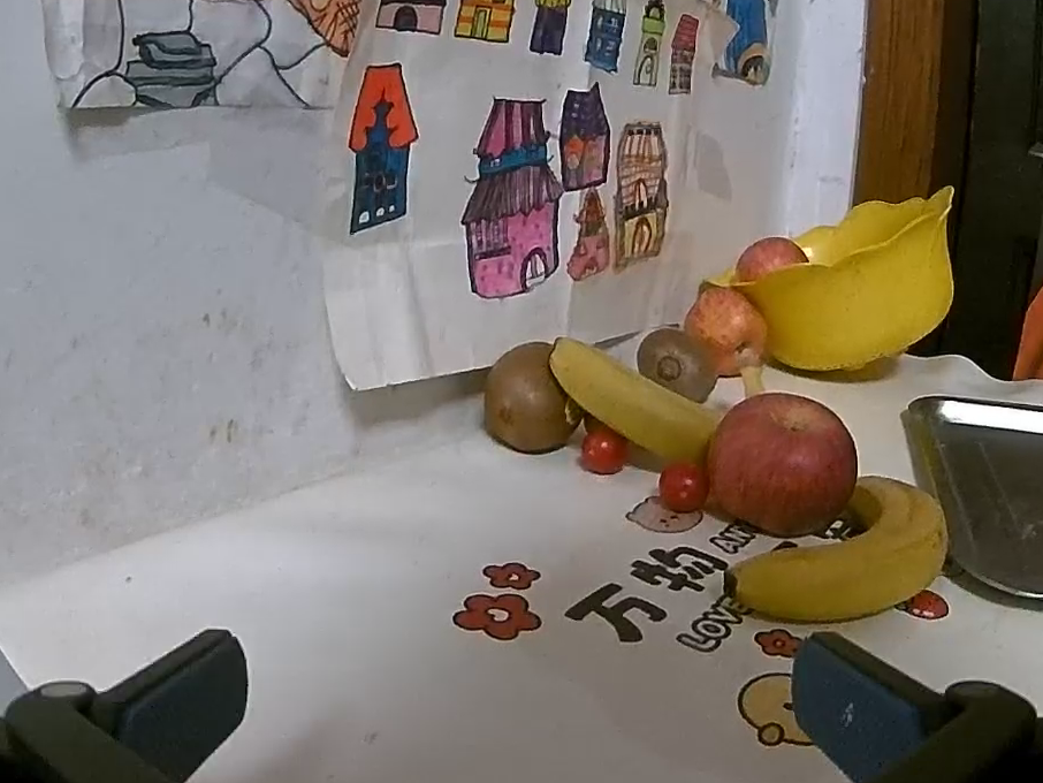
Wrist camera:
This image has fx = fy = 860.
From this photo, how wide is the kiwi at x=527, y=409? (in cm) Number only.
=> 4.4
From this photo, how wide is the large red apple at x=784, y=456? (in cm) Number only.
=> 7.0
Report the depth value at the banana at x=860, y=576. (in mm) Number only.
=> 317
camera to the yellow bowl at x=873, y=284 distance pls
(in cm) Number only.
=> 57.6
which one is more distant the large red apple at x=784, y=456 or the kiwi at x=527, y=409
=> kiwi
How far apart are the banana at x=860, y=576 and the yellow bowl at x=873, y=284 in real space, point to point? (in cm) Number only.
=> 33.0
